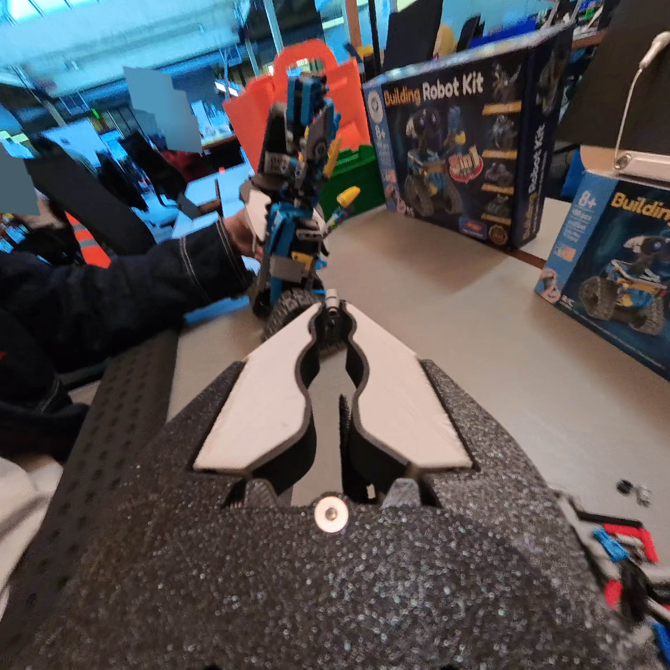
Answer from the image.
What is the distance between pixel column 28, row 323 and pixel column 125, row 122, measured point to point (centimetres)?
approx. 674.9 centimetres
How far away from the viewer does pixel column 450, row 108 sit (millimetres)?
approx. 369 millimetres
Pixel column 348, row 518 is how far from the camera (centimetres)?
approx. 5.1 centimetres
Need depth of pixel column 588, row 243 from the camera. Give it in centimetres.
approx. 26.7 centimetres
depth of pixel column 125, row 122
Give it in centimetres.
approx. 494.1 centimetres
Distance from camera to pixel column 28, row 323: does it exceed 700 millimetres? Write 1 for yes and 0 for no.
0
